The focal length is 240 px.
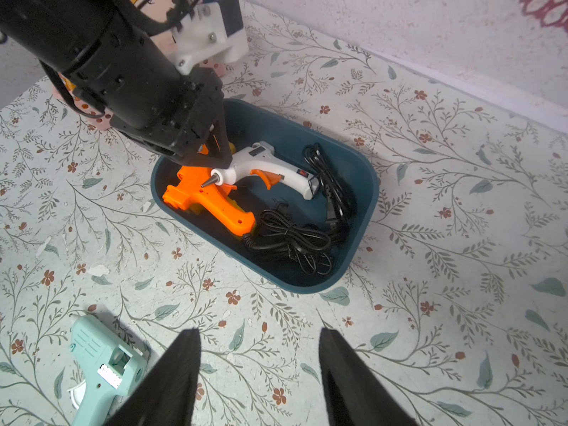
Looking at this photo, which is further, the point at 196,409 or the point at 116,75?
the point at 196,409

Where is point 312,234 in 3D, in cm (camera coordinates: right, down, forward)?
(3.2, 2.2, 28.3)

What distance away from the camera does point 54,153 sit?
1.187 ft

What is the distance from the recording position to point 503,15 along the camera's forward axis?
1.116 feet

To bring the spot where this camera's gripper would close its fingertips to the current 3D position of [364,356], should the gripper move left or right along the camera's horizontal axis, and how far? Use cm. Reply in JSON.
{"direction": "right", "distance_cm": 9.4}

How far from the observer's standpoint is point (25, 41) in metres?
0.112

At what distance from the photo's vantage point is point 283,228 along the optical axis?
0.933ft

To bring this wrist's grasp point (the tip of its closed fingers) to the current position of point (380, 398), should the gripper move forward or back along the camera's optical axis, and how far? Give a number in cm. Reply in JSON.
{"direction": "back", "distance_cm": 3.1}

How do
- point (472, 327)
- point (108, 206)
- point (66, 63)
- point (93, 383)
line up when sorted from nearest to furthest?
point (66, 63), point (93, 383), point (472, 327), point (108, 206)

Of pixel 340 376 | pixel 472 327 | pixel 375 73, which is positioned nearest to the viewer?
pixel 340 376

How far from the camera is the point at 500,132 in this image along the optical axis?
1.205ft

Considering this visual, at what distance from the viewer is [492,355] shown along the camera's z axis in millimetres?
272

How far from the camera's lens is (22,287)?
11.29 inches

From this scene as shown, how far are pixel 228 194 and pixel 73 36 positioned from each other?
7.97 inches

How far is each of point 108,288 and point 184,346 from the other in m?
0.291

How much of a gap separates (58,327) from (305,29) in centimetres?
58.8

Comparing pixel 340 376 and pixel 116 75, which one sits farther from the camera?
pixel 116 75

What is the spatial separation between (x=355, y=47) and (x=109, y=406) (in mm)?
593

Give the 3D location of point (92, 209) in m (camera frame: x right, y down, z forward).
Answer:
(-0.287, -0.005, 0.327)

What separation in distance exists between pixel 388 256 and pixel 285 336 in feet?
0.498

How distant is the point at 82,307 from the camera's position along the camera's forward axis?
0.917ft

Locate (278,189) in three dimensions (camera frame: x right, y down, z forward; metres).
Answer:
(-0.010, -0.031, 0.334)

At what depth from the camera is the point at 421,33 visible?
0.401 metres

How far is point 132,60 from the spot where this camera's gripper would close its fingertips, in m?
0.169

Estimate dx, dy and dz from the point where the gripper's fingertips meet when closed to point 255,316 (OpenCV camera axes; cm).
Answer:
(-2.5, 6.4, 18.5)

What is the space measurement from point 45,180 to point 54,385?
28.1 cm

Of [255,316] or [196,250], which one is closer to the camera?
[255,316]
